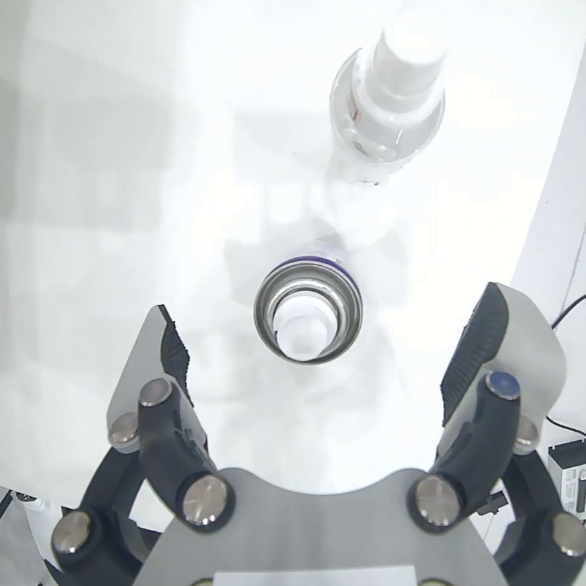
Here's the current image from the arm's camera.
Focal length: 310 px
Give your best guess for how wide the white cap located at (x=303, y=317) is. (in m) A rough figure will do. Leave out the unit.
0.02
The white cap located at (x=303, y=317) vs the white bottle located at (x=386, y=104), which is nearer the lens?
white bottle
